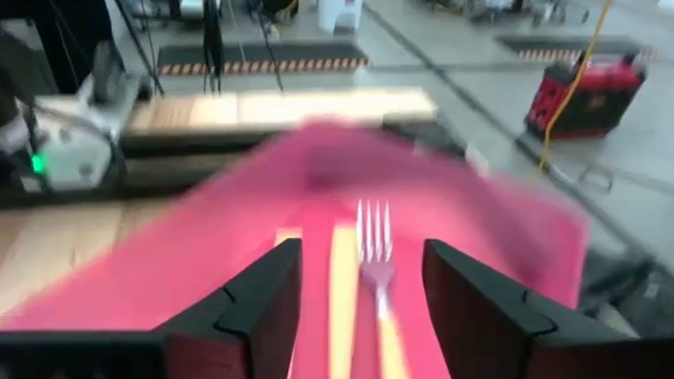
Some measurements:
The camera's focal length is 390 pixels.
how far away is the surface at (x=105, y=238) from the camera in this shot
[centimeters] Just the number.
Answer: 25.9
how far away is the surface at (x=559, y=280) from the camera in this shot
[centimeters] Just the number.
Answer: 20.1
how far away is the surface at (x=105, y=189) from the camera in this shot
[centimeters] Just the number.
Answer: 27.7
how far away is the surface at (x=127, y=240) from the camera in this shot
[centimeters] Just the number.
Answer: 17.8
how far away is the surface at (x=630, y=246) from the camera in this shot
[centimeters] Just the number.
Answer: 155.1
